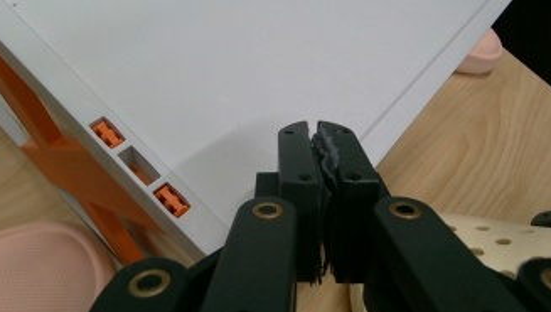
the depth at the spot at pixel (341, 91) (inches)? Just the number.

5.4

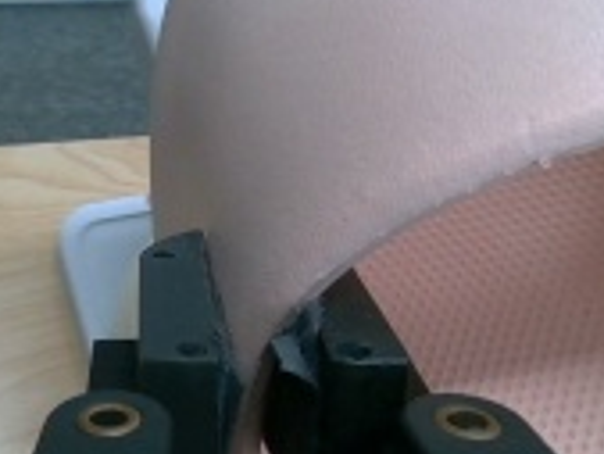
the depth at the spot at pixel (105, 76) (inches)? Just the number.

46.5

